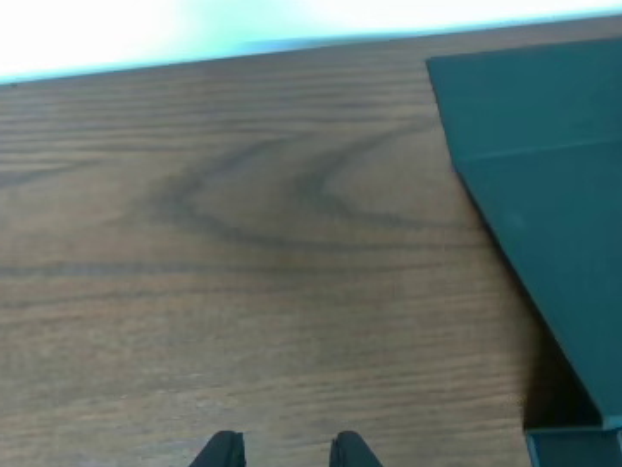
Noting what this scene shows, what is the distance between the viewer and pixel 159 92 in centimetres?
36.4

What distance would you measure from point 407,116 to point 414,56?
0.154 feet

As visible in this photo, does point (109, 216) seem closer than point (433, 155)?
Yes

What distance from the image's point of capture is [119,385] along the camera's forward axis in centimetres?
30.0

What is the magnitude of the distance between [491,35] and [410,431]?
272 mm

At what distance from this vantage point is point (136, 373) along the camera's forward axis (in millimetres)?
303

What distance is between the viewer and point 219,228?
13.21 inches

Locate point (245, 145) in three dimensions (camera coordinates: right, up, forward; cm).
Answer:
(-4.2, 5.5, 35.5)

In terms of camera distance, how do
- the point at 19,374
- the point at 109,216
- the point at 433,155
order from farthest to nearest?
the point at 433,155 > the point at 109,216 > the point at 19,374

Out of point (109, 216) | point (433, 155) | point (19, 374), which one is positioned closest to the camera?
point (19, 374)

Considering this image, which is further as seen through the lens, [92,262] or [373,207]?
[373,207]

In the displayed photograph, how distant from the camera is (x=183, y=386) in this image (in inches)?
11.92

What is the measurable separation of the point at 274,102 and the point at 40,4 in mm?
163

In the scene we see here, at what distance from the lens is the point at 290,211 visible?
0.343m

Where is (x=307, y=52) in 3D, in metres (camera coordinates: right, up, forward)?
(-0.003, 0.121, 0.382)

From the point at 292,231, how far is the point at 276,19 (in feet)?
0.509

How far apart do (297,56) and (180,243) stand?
0.150m

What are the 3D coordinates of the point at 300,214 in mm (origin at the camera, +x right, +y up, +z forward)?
(-7, 11, 342)

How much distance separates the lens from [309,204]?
0.345 metres

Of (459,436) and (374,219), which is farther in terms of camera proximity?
(374,219)

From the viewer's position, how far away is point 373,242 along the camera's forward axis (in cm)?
34.0

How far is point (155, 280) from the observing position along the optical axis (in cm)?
32.2

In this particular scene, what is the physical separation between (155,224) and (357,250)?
12.2cm
